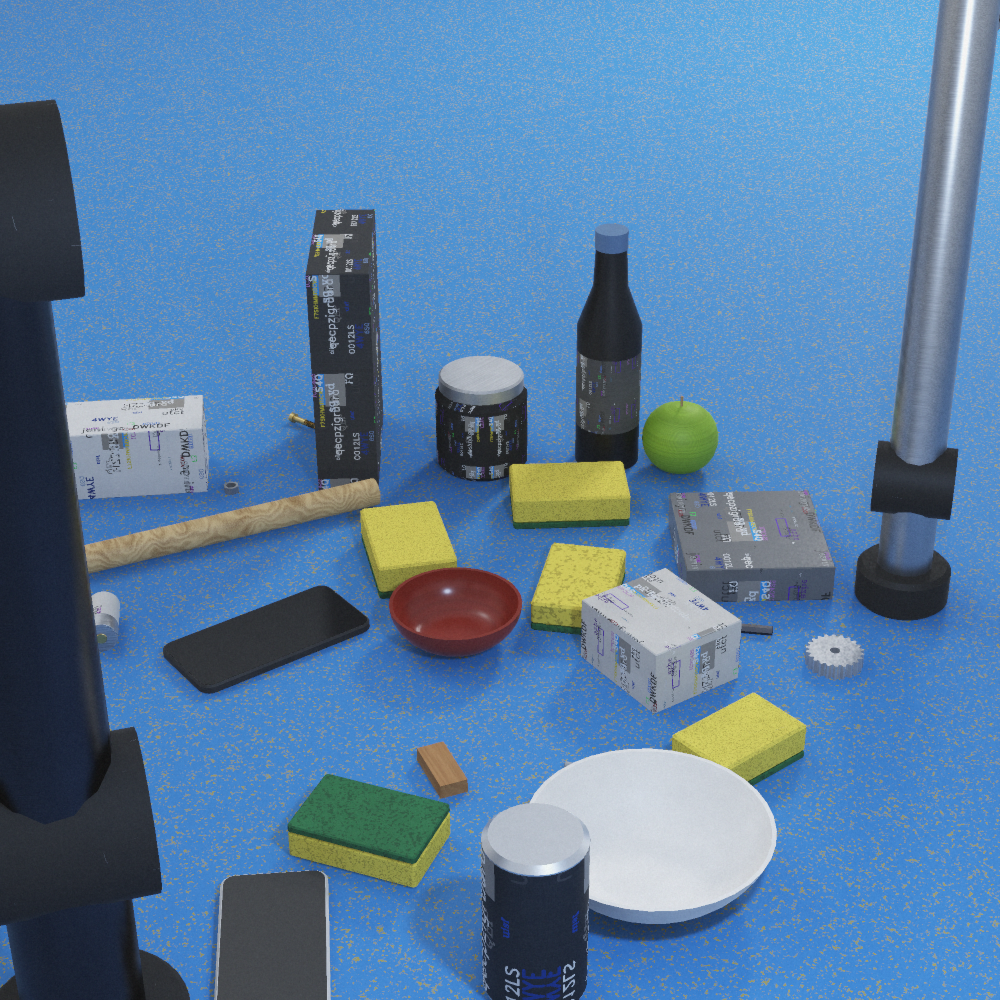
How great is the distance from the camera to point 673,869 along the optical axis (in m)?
1.29

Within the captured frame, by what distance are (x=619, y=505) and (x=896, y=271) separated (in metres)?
0.67

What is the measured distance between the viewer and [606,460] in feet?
5.83

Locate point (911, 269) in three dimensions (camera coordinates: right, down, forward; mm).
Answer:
(321, -180, 1480)

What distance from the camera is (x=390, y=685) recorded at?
4.883ft

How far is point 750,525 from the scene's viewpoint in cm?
163.4

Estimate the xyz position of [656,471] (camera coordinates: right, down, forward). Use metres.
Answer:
(0.147, -0.027, 1.785)

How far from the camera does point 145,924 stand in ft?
4.12

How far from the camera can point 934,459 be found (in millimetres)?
1511

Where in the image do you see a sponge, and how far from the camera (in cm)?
[369, 830], 129.4 cm

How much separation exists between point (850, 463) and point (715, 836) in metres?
0.58

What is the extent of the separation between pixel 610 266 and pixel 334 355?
0.848 ft

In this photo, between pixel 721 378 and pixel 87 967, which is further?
pixel 721 378

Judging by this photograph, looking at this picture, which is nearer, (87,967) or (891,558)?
(87,967)

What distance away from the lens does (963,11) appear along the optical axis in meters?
1.41

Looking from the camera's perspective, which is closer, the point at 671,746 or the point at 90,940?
the point at 90,940

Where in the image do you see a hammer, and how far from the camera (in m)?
[231,525], 1.666 m

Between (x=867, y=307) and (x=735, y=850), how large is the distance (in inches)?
37.97

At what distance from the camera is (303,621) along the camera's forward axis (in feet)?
5.09
